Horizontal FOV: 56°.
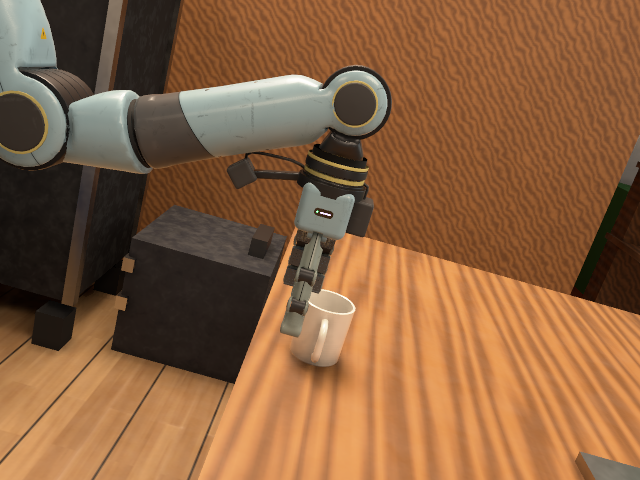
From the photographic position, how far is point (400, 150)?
269.2cm

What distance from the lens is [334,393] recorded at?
86.4cm

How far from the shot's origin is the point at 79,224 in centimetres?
199.5

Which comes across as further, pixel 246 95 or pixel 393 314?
pixel 393 314

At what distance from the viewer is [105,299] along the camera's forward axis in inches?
101.17

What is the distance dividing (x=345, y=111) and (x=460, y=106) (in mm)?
2201

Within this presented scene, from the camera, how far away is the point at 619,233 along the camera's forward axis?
314.7 centimetres

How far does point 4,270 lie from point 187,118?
1810 millimetres

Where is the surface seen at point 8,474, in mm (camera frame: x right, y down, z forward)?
(-808, 608, 1559)

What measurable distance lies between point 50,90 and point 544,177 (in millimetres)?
2468

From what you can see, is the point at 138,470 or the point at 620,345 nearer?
the point at 620,345

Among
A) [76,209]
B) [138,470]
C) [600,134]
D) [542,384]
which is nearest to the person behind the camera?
[542,384]

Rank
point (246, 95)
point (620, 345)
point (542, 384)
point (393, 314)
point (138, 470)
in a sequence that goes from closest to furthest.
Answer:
point (246, 95) < point (542, 384) < point (393, 314) < point (620, 345) < point (138, 470)

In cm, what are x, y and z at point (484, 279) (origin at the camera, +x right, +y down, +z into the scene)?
(43.9, 10.5, 160.4)

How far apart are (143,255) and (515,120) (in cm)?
166.2

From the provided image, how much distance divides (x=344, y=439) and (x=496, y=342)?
552mm

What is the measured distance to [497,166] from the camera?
8.811 feet

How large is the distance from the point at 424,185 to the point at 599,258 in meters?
1.239

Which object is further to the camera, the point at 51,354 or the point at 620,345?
the point at 51,354

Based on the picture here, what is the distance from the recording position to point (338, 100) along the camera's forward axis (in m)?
0.550

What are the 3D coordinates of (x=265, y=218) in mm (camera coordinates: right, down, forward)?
(-256, -101, 2823)

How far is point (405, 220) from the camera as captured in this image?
2.783m

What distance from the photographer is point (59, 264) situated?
2.063 meters
